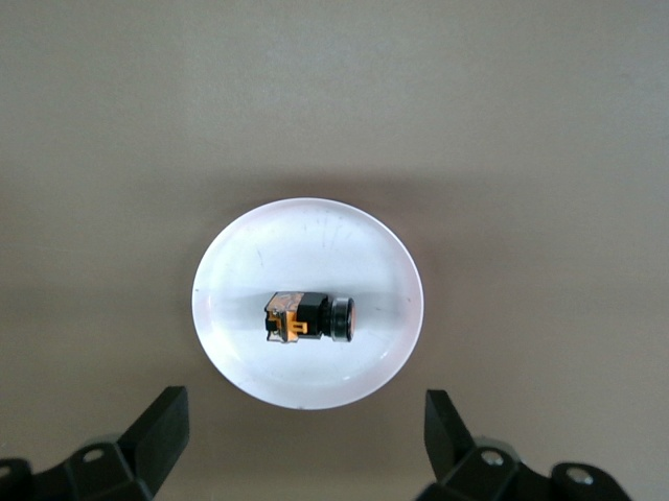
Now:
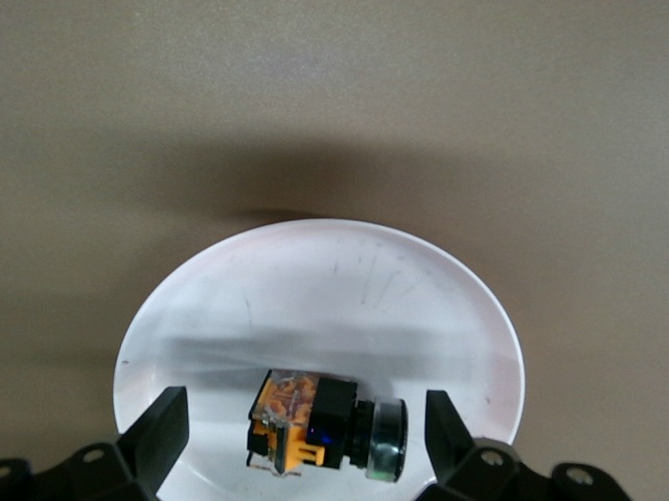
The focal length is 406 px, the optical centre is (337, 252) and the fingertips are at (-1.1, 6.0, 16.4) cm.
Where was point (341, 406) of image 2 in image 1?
[315, 301]
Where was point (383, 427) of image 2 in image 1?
[337, 312]
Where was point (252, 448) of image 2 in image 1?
[269, 329]
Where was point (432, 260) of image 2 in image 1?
[358, 217]
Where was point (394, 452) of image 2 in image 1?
[344, 323]
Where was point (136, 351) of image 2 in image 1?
[201, 285]
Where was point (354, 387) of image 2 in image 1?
[324, 295]
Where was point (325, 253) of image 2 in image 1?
[298, 219]
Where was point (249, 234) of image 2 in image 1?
[254, 211]
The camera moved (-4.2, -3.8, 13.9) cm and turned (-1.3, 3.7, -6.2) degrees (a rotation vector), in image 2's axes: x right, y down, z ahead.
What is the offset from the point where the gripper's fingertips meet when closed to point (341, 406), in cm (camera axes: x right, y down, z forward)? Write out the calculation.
In image 1: (315, 301)
Lens distortion: small
With the camera's turn undone = (315, 301) rotated by (1.3, -3.7, 6.2) degrees = (284, 288)
Parallax in y = 288 − 406 = -118 px
Pixels from centre = 288 − 252 = 36 px
Depth = (focal length × move down − pixels from centre × move ahead) / parallax = (406 × (-3.8) − 36 × 13.9) / (-118) = (-1542.8 − 500.4) / (-118) = -2043.2 / (-118) = 17.3 cm
Right of the camera = (x − centre x) × depth / focal length = (341 − 337) × 17.3 / 406 = 0.2 cm
Down from the camera = (y − centre y) × depth / focal length = (406 − 252) × 17.3 / 406 = 6.6 cm
From the fingertips = (right, down, depth) − fingertips = (0.2, 6.6, 17.3) − (-1.1, 6.0, 16.4) = (1.3, 0.6, 0.9) cm
Would closing now pinch that exact spot? maybe
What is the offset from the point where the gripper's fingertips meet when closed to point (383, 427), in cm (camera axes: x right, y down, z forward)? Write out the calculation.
In image 1: (337, 312)
Lens distortion: small
With the camera's turn undone = (337, 312) rotated by (1.3, -3.7, 6.2) degrees = (305, 301)
Parallax in y = 301 − 427 = -126 px
Pixels from centre = 301 − 252 = 49 px
Depth = (focal length × move down − pixels from centre × move ahead) / parallax = (406 × (-3.8) − 49 × 13.9) / (-126) = (-1542.8 − 681.1) / (-126) = -2223.9 / (-126) = 17.7 cm
Right of the camera = (x − centre x) × depth / focal length = (383 − 337) × 17.7 / 406 = 2.0 cm
Down from the camera = (y − centre y) × depth / focal length = (427 − 252) × 17.7 / 406 = 7.6 cm
From the fingertips = (right, down, depth) − fingertips = (2.0, 7.6, 17.7) − (-1.1, 6.0, 16.4) = (3.1, 1.6, 1.3) cm
Would closing now pinch that exact spot? no
